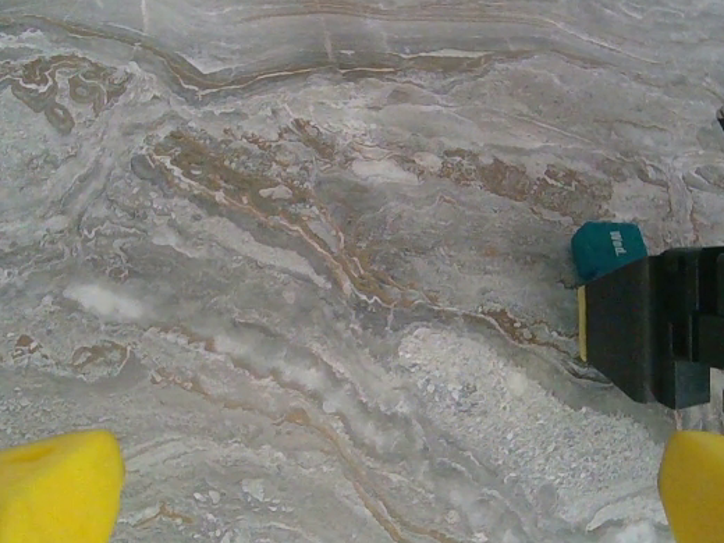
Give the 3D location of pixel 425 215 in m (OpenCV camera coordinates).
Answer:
(0.036, -0.032, 0.306)

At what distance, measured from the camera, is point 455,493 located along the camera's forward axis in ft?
0.821

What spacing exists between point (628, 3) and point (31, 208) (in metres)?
0.466

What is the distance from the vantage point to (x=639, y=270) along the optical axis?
217 mm

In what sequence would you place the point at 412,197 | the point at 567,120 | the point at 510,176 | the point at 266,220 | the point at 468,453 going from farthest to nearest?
the point at 567,120
the point at 510,176
the point at 412,197
the point at 266,220
the point at 468,453

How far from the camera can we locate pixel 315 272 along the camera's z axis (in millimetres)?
275

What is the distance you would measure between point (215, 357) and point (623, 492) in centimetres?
21.1

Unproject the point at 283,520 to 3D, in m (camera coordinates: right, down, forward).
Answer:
(-0.032, 0.103, 0.229)

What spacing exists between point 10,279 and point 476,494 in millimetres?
227

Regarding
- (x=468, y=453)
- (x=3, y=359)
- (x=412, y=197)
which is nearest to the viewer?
(x=3, y=359)

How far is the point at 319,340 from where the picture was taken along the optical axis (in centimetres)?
26.3

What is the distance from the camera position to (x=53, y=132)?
0.269 metres

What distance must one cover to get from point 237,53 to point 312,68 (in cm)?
4.4

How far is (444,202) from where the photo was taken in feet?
1.027

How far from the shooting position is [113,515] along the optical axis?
9.6 cm

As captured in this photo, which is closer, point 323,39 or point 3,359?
point 3,359

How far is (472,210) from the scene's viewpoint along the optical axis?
316 millimetres

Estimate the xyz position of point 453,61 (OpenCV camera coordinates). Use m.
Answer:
(0.061, -0.141, 0.361)

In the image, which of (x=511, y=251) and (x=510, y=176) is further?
(x=510, y=176)

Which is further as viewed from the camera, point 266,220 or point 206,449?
point 266,220

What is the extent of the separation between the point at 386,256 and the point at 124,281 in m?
0.127

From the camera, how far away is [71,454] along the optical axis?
83 millimetres

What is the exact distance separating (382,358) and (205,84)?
17.9cm
